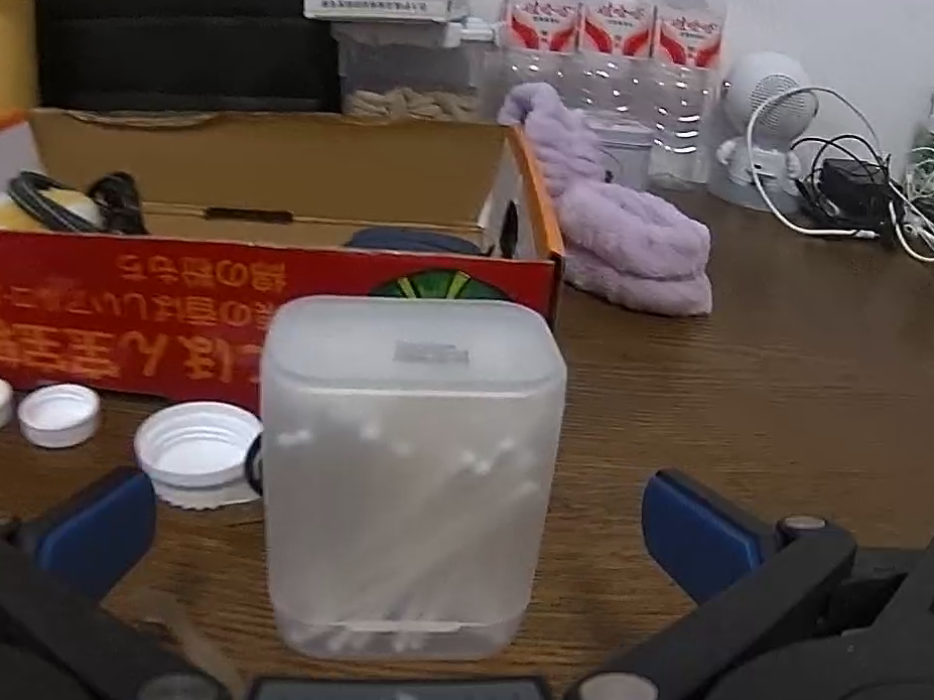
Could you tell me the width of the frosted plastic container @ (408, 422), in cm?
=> It measures about 5.9cm.
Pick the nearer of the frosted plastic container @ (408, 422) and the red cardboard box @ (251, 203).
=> That's the frosted plastic container.
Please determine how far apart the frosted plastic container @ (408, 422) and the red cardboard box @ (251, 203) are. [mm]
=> Best guess: 351mm.
